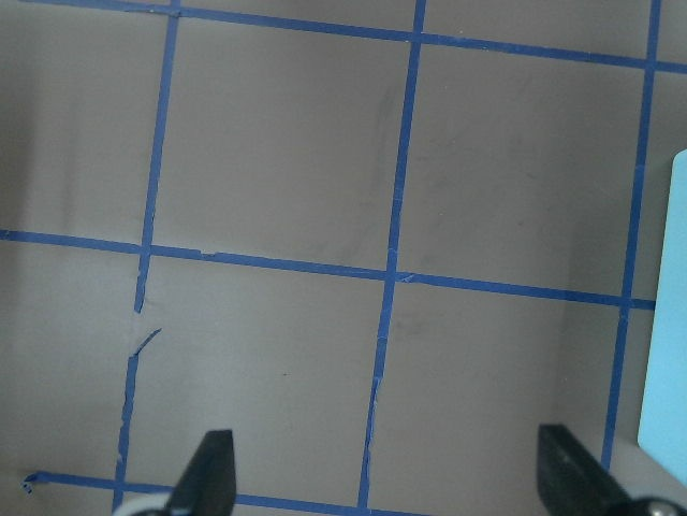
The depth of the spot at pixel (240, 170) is 49.4 cm.
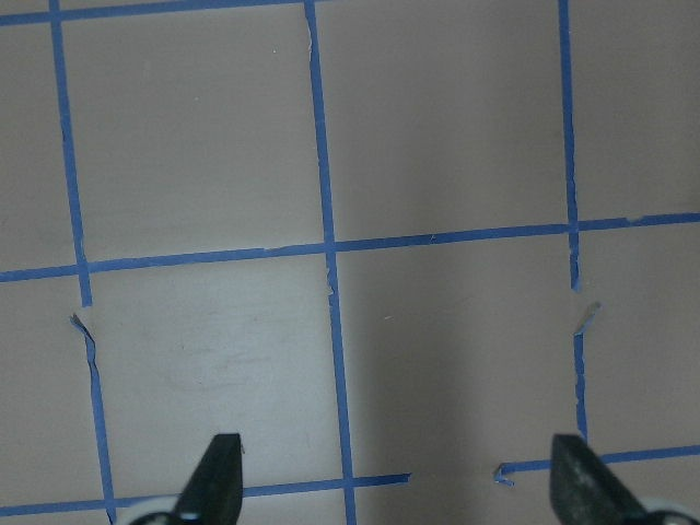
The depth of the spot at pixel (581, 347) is 50.7 cm.
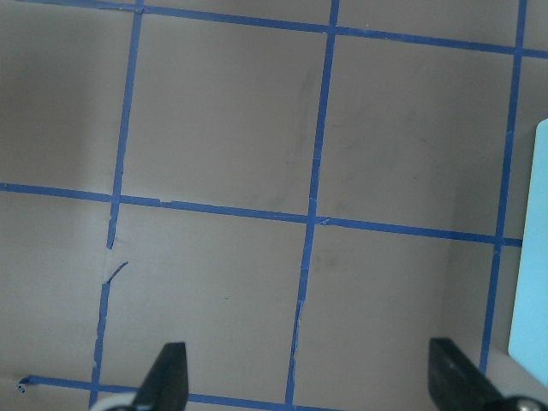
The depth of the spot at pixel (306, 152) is 49.5 cm.
